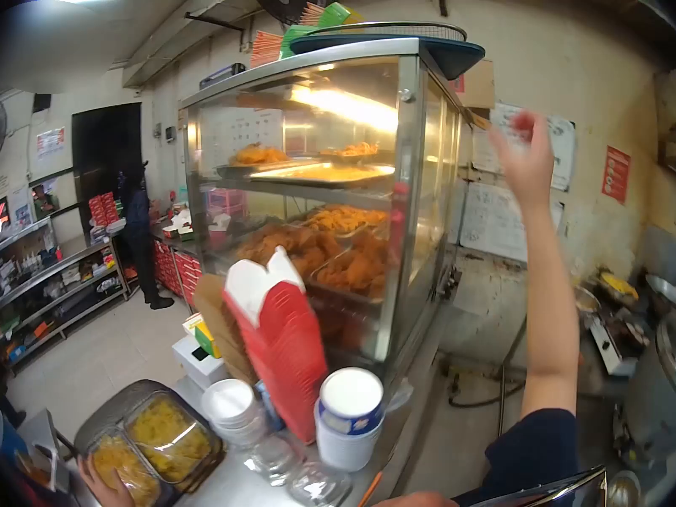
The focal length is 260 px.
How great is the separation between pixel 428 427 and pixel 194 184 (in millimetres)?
1631

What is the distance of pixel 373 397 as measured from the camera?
390 millimetres

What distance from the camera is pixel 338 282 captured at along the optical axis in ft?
1.739

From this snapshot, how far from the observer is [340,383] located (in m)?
0.408

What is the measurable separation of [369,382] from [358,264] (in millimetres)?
230

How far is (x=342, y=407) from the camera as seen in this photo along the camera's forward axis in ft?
1.222

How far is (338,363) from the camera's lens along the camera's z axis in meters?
0.595

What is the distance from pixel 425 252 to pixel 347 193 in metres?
0.302

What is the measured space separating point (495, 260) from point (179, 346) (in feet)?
5.189

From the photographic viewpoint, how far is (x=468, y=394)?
137.2cm

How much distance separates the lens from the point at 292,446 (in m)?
0.502

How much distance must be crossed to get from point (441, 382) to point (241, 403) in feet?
4.724

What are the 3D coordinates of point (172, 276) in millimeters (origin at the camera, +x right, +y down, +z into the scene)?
(-1518, 205, 2039)

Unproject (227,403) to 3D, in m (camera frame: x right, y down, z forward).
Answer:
(-0.267, 0.356, 0.508)

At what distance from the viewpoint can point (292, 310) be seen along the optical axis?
0.358m

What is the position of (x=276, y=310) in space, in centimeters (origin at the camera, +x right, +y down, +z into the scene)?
(-8.3, 7.6, 33.7)

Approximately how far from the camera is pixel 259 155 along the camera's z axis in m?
0.603
